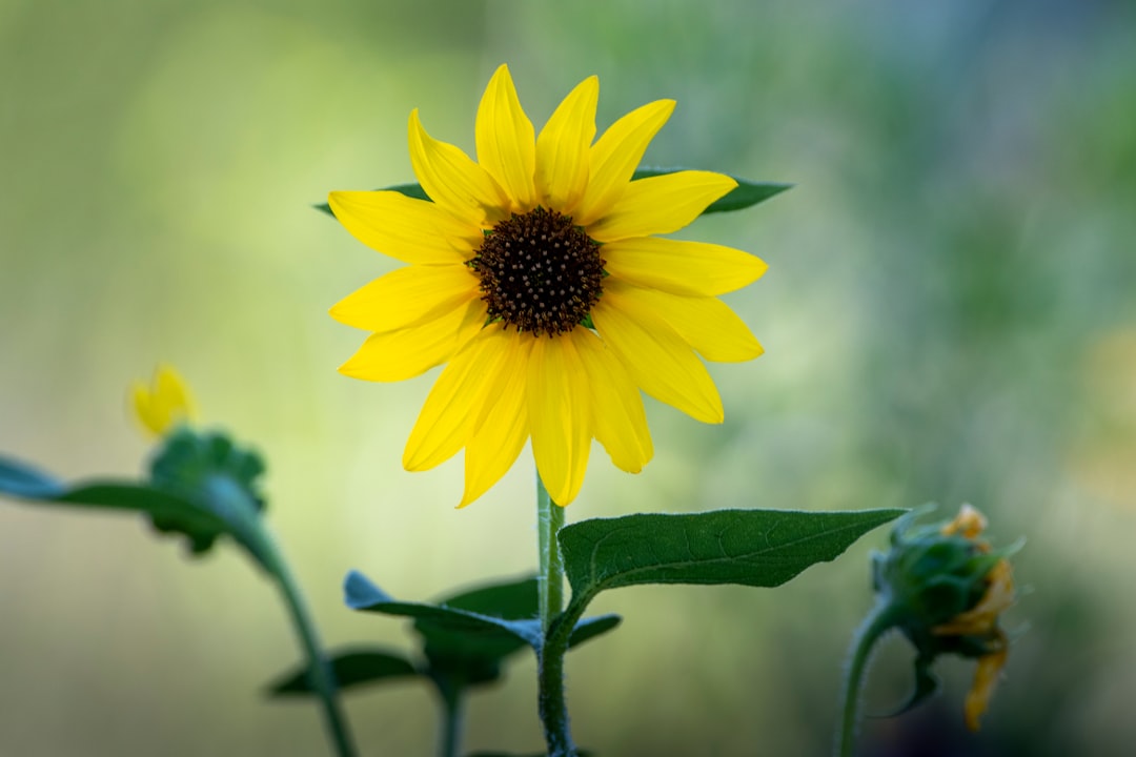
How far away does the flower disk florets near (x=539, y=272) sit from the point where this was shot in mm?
287
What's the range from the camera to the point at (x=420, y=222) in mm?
285
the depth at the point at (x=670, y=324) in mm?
287
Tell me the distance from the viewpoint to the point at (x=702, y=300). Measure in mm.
286
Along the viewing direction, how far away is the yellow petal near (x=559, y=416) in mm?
288
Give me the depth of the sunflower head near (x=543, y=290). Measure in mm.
290
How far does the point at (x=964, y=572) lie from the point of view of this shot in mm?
327
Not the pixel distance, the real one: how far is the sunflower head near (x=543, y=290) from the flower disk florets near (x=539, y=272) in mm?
5
